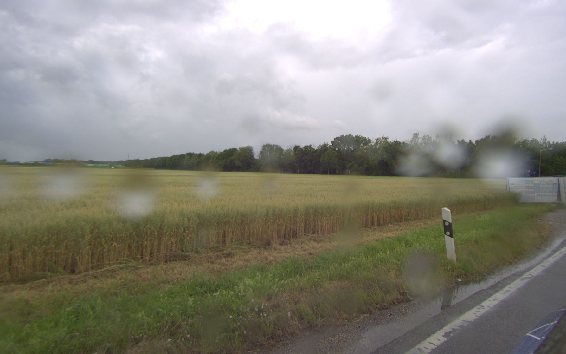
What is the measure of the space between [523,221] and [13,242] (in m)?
13.0

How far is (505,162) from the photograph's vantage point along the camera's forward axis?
79.6 metres

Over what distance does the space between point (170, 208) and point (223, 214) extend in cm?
135

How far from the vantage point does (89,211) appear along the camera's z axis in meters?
6.88

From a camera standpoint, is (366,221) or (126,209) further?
(366,221)

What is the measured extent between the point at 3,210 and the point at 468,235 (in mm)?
9935

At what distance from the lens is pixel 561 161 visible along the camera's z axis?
73274 mm

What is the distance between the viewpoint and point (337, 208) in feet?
33.6

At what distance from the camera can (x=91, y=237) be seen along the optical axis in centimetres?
595

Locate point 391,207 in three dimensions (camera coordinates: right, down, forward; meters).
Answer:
(4.40, 1.19, 12.70)

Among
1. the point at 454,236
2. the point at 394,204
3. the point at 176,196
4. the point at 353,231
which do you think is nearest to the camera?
the point at 454,236

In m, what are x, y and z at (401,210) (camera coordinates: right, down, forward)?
(4.82, 1.29, 12.69)

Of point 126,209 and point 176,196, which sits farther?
point 176,196

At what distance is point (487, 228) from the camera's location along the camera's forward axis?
8.87m

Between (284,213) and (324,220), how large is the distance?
1763 mm

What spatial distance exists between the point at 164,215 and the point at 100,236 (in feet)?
4.21

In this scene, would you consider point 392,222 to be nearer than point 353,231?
No

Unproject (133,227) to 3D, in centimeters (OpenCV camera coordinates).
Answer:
(-303, 98, 639)

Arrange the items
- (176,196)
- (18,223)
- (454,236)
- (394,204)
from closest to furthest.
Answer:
1. (18,223)
2. (454,236)
3. (176,196)
4. (394,204)

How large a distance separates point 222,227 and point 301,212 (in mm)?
2325

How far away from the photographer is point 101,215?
6396 mm

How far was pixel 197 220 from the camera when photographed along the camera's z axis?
7.35 m

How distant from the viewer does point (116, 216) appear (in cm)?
630
